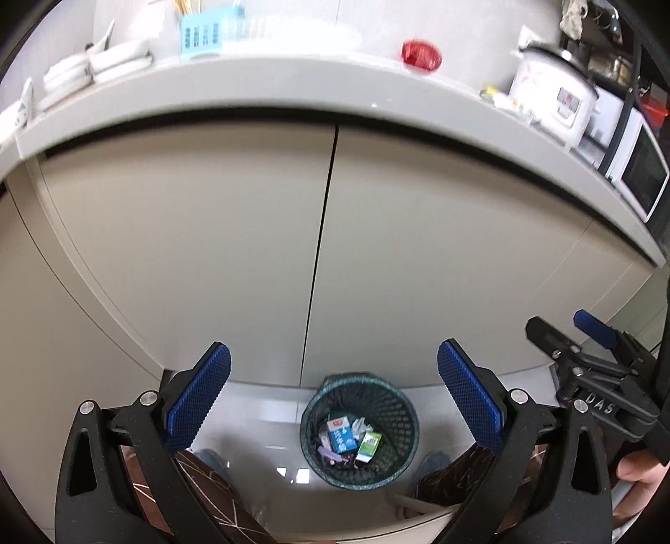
* **the blue milk carton at [342, 436] camera depth:** 66.0 cm.
* **estimated depth of the grey countertop at [293, 88]:** 13.7 cm.
* **camera-to-green carton at [367, 447] distance:** 60.8 cm.
* **pixel [267, 491] distance to camera:** 54.3 cm.
* **pixel [482, 419] or the cabinet doors at [210, 250] nearer camera:** Pixel [482, 419].
* **camera range to pixel [482, 160]:** 19.2 cm.
